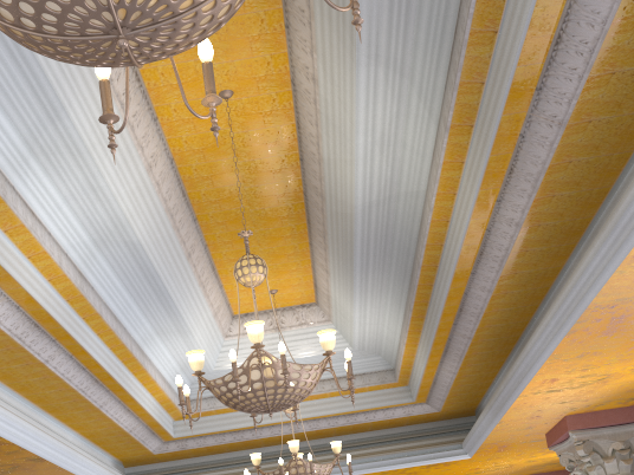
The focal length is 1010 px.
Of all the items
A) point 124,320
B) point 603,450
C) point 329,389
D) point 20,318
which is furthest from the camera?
point 329,389

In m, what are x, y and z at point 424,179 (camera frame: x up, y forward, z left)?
(0.35, 6.81, -0.68)

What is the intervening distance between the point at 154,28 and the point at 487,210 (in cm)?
433

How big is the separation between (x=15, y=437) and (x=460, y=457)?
602 centimetres

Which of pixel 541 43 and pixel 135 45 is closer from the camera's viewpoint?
pixel 135 45

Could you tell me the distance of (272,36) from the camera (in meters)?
6.24

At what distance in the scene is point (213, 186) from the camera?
794cm

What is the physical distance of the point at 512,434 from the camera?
1055cm

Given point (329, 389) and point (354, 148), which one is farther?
point (329, 389)

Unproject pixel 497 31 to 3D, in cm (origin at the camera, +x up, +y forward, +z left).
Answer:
(88, 490, -80)

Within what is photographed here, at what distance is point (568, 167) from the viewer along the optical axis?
5.70 m

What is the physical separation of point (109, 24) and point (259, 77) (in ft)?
14.5

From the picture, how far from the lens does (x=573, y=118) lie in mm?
5171

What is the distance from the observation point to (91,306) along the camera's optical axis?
7.51 m

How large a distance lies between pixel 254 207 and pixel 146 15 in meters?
6.20

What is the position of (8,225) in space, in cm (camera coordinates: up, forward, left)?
(7, 596, 178)

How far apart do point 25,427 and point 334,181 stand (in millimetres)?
2937

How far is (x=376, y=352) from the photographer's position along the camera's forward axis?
11284 millimetres

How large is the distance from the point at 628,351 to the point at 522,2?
12.7 feet

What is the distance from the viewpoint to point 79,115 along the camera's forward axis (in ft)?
19.1

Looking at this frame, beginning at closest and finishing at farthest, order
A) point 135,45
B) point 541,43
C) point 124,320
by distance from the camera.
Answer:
1. point 135,45
2. point 541,43
3. point 124,320

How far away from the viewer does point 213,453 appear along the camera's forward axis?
39.9ft

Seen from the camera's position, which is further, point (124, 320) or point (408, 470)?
point (408, 470)
